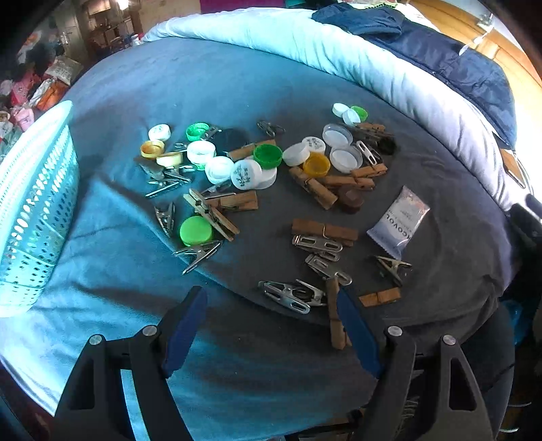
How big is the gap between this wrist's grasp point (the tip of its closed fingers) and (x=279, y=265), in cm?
4.4

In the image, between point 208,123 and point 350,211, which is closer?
point 350,211

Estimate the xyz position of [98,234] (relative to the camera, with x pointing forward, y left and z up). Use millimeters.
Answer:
(165, 186, -3)

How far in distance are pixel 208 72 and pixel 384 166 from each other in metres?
0.390

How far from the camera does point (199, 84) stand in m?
0.300

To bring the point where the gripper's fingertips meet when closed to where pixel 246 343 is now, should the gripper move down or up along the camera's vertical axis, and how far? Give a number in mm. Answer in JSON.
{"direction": "down", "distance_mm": 50}

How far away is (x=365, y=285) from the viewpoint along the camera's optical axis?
0.169 metres

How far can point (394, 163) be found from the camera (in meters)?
0.233

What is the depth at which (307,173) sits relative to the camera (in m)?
0.211

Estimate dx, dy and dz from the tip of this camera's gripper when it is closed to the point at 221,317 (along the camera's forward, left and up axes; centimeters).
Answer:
(1.8, 3.8, -3.2)

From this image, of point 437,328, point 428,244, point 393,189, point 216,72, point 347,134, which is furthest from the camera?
point 216,72

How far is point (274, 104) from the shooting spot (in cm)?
27.4

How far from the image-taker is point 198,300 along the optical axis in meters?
0.091

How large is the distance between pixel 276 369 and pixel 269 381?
0.039 ft

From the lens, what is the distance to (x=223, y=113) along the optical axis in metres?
0.259

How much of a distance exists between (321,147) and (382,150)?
0.095 m

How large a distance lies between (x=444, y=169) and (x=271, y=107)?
0.989ft

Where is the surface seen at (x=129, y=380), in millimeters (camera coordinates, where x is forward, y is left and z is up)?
(110, 121, -127)

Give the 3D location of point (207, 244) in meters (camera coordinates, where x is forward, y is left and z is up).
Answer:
(0.168, 0.054, -0.011)

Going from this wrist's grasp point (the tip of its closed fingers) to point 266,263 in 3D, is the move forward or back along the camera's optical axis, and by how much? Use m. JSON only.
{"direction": "forward", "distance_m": 0.043}

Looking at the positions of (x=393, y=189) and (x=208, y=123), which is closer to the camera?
(x=393, y=189)

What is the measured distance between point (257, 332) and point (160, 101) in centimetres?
38.7

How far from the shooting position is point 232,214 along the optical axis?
0.191 m

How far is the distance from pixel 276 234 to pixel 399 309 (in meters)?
0.139

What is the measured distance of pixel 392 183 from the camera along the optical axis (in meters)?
0.219

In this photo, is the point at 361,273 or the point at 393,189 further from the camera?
the point at 393,189

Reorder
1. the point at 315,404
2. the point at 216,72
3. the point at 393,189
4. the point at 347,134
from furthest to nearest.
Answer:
the point at 216,72 → the point at 347,134 → the point at 393,189 → the point at 315,404
